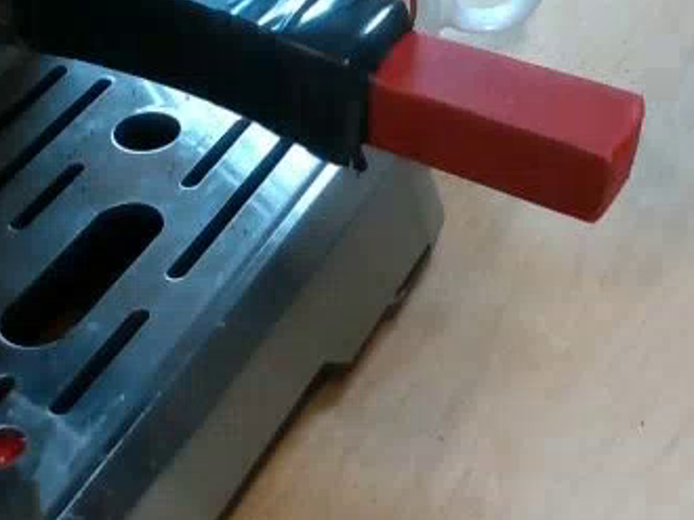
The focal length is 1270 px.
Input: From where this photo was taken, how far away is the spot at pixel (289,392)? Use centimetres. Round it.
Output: Roughly 34 centimetres from the viewpoint.
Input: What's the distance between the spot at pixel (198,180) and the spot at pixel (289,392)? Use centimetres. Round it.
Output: roughly 6 centimetres
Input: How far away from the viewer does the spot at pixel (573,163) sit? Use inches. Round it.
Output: That's 8 inches.
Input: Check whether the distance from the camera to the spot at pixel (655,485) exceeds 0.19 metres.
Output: yes
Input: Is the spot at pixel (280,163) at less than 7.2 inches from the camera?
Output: no
